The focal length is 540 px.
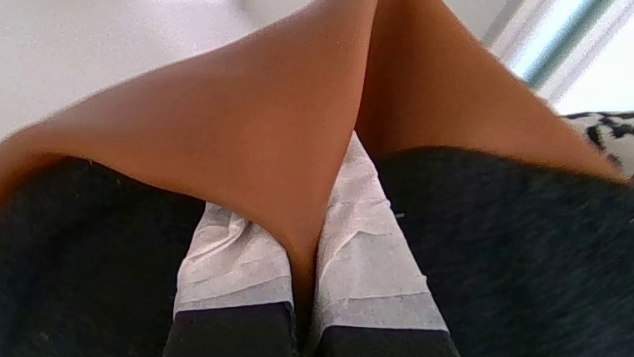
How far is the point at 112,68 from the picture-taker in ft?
2.328

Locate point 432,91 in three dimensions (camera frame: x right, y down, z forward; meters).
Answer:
(0.029, -0.023, 0.144)

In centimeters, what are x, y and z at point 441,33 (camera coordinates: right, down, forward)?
(3.2, -3.8, 14.5)

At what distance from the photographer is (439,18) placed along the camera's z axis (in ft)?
0.476

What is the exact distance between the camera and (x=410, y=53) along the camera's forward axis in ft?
0.479

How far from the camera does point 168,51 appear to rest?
31.67 inches

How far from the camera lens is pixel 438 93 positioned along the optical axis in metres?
0.144

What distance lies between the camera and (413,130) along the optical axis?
14.6 cm

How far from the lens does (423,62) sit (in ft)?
0.476

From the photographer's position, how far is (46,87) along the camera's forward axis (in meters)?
0.622

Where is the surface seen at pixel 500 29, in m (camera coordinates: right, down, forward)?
(0.191, -0.158, 0.598)

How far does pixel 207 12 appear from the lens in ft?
3.029
